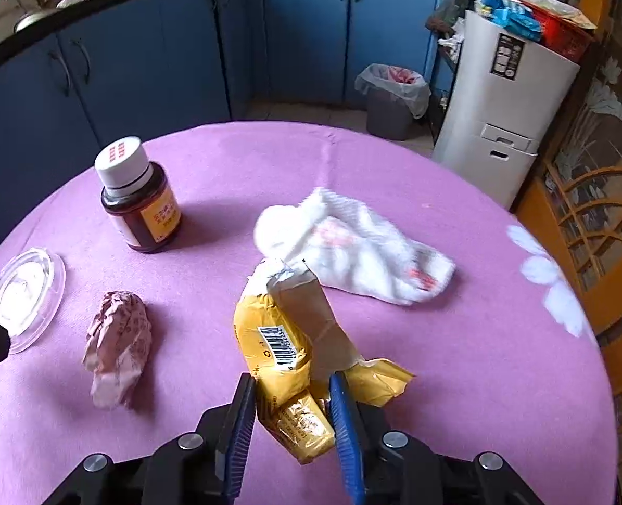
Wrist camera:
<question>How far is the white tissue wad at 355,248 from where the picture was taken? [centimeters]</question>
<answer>Looks like 16.1 cm.</answer>
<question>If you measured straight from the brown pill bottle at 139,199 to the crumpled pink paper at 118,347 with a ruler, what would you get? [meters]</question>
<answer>Roughly 0.082 m.</answer>
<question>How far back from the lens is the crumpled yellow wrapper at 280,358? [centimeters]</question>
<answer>It's about 10.8 cm away.</answer>
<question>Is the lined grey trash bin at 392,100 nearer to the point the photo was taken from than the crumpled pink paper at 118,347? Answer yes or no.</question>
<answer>no</answer>
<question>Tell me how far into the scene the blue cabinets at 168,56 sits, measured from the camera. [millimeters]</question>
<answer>Depth: 714 mm.</answer>
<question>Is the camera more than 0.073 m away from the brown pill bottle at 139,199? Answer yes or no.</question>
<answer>yes</answer>
